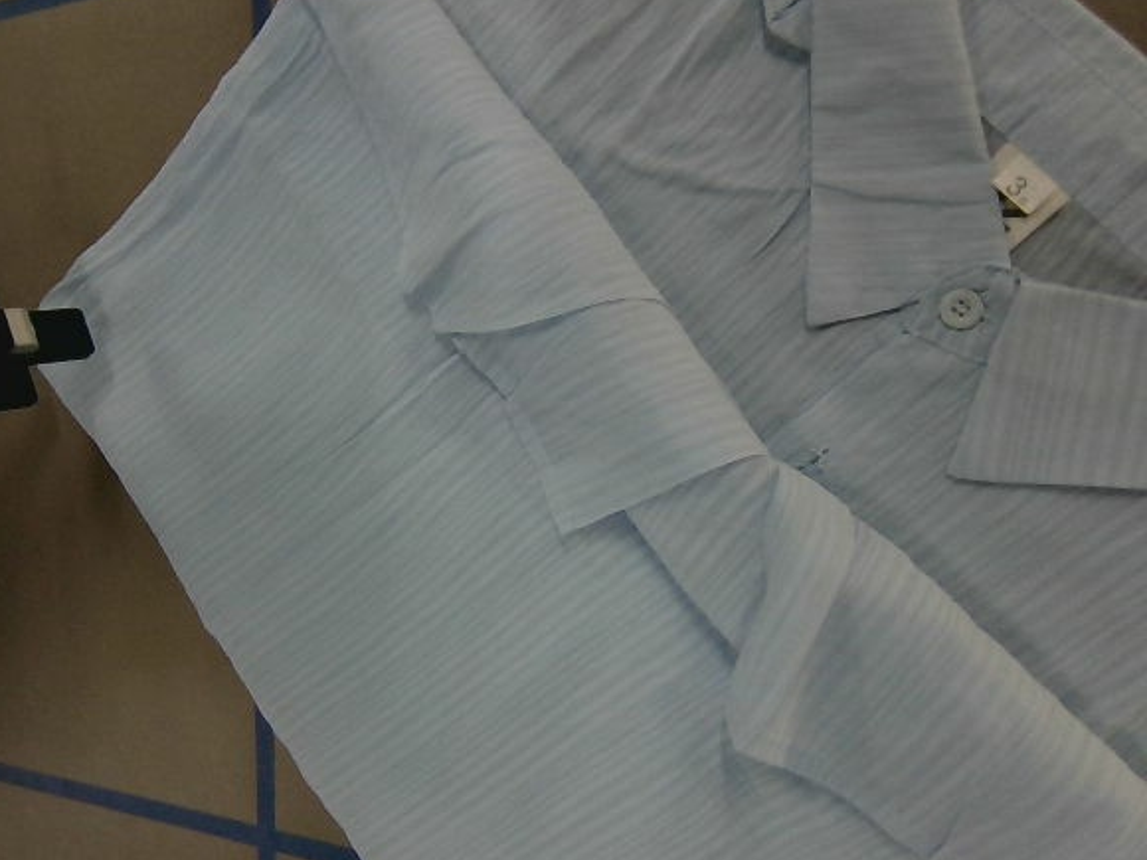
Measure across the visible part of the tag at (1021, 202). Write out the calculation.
Actual size ~ 2.0 cm
Opposite edges: (996, 177), (1042, 223)
Size in pixels = sqrt((1042 - 996)**2 + (223 - 177)**2) = 65 px
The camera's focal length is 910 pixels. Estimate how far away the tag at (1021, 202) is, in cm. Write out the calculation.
Depth = focal length * actual size / size in pixels = 910 * 2.0 / 65 = 28.0 cm
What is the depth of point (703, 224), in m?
0.318
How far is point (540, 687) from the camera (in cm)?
34.9
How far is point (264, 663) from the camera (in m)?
0.398
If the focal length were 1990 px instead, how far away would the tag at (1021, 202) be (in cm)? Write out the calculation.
Depth = focal length * actual size / size in pixels = 1990 * 2.0 / 65 = 61.2 cm
